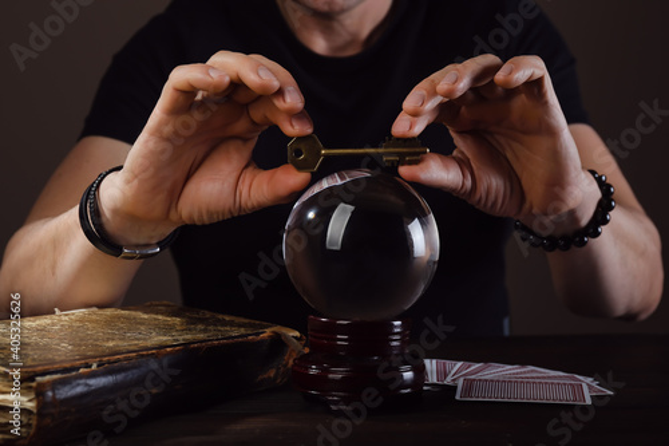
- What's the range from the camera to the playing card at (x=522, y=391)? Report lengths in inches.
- From where the picture was taken, the playing card at (x=522, y=391) is about 31.6 in away.
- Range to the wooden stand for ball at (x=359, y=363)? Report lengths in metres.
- The z-distance from the camera to the wooden stand for ball at (x=359, y=363) is 0.783 m.
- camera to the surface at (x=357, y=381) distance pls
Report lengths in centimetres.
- Looking through the camera, the surface at (x=357, y=381) is about 77.7 cm away.
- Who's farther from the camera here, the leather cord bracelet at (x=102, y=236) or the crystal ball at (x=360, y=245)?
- Measured from the camera, the farther of the leather cord bracelet at (x=102, y=236) and the crystal ball at (x=360, y=245) is the leather cord bracelet.
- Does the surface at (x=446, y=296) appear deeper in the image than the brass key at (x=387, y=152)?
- yes
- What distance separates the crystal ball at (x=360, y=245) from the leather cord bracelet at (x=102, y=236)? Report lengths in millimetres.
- The direct distance between the crystal ball at (x=360, y=245) and the leather cord bracelet at (x=102, y=236) works out to 263 mm.
